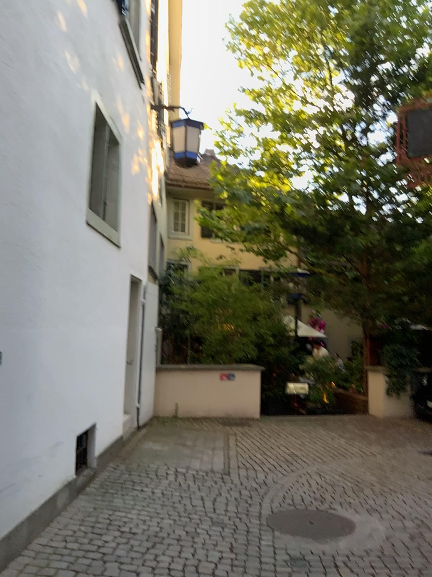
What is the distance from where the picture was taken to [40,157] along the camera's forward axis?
3.05 metres

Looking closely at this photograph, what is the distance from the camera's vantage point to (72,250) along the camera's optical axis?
148 inches

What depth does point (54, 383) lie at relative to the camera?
3.42 m

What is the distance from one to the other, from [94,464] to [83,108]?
3147mm

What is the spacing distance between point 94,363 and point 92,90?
7.98ft

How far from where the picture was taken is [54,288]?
3371 millimetres

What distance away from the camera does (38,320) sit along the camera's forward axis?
10.2 feet

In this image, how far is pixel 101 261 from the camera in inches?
183

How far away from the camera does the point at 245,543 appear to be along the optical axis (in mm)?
3623

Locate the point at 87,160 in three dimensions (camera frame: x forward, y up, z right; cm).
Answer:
(414, 105, -110)

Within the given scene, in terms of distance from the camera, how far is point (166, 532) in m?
3.62

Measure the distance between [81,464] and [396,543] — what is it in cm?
259

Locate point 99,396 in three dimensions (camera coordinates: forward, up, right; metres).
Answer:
(4.59, -1.09, -1.11)

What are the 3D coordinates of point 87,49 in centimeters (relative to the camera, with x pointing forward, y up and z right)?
(400, 193, -106)

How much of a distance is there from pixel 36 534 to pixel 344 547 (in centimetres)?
222

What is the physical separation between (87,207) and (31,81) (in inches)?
56.3

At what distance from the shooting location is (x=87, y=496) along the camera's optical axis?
159 inches
